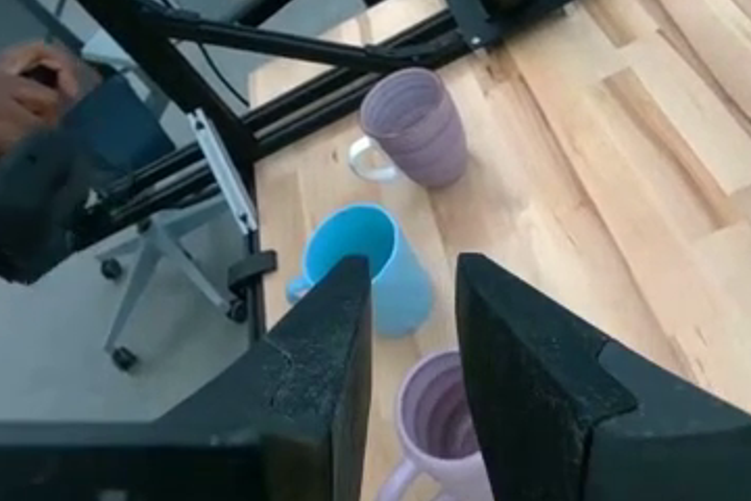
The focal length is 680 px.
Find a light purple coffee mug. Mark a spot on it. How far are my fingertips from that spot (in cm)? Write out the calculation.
Where the fingertips would meet: pixel (421, 279), depth ≈ 10.9 cm
Light purple coffee mug: pixel (409, 113), depth ≈ 65.0 cm
Forward = object depth - fingertip depth = 65.0 - 10.9 = 54.1 cm
Right of the fingertips ≈ 4.1 cm
Down from the fingertips ≈ -6.6 cm
Total distance = √(forward² + right² + down²) = √(54.1² + 4.1² + (-6.6)²) = 54.7 cm
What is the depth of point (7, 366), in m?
2.18
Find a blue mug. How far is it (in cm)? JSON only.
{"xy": [357, 232], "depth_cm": 59.1}
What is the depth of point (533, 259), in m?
0.58
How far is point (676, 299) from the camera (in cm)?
50.6
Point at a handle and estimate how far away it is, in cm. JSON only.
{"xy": [395, 485], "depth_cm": 42.3}
